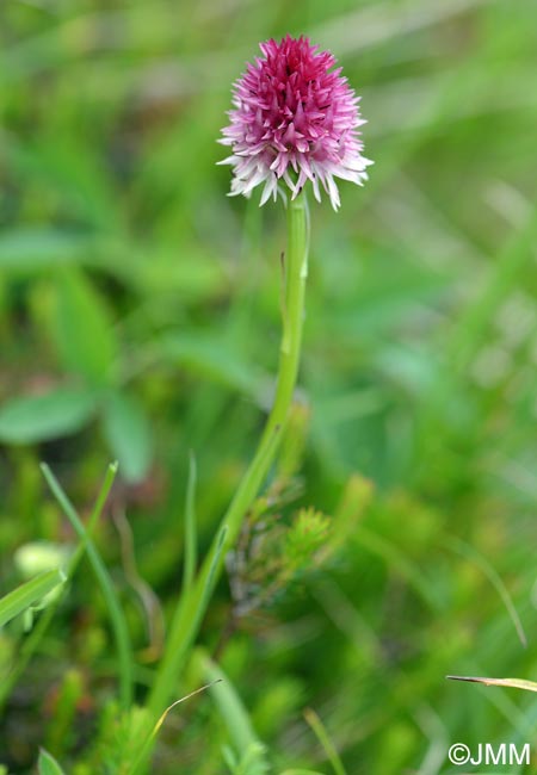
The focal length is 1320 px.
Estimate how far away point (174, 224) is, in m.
0.341
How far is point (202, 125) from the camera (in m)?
0.358
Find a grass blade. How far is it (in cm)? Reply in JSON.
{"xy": [105, 589], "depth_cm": 20.1}
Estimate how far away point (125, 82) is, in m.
0.372
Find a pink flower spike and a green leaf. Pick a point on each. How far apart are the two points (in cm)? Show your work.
Pink flower spike: pixel (294, 124), depth ≈ 17.2 cm
Green leaf: pixel (84, 329), depth ≈ 27.2 cm
Difference across the image ≈ 4.7 cm
Depth difference = 27.2 − 17.2 = 10.0 cm
Total distance = √(difference across the image² + depth difference²) = √(4.7² + 10.0²) = 11.0 cm
